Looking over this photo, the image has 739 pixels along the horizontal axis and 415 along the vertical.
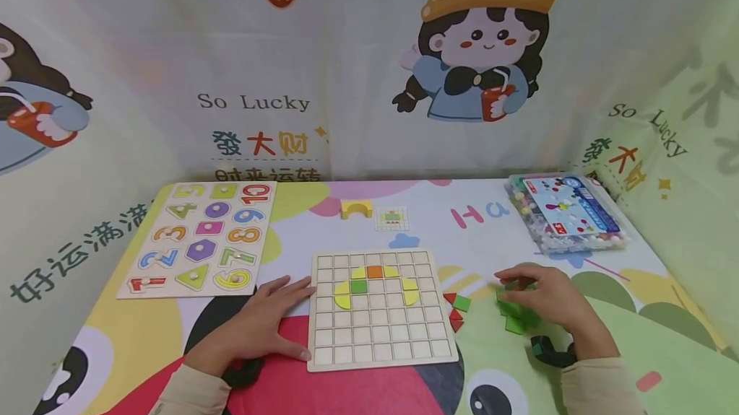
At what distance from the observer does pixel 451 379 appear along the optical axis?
474 mm

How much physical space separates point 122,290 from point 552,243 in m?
0.756

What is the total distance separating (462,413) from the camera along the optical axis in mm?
452

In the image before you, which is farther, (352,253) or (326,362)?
(352,253)

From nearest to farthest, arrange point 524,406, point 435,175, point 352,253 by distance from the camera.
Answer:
point 524,406 → point 352,253 → point 435,175

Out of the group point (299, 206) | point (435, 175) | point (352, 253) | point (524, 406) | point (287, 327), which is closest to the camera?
point (524, 406)

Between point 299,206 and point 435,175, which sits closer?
point 299,206

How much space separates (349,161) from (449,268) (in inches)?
13.31

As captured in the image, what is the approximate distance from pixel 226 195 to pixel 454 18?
0.572 m

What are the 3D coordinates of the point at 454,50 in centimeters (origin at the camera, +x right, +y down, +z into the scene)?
(14.9, -30.7, 58.3)

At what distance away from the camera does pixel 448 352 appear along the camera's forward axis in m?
0.499

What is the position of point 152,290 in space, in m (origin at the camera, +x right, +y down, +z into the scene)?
(-0.359, 0.153, 0.555)

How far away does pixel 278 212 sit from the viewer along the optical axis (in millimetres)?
689

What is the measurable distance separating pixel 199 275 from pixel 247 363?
199 millimetres

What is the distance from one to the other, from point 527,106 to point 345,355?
24.48 inches

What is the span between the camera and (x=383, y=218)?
0.684 m

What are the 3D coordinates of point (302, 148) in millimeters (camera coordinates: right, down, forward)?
(-149, -147, 742)

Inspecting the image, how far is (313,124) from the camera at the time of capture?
0.693m

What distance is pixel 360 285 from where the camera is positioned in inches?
22.55

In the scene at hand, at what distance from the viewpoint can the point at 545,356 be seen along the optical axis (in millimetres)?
462

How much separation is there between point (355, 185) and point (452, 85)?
30.9 centimetres

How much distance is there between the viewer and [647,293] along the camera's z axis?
22.67 inches

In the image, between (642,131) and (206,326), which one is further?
(642,131)
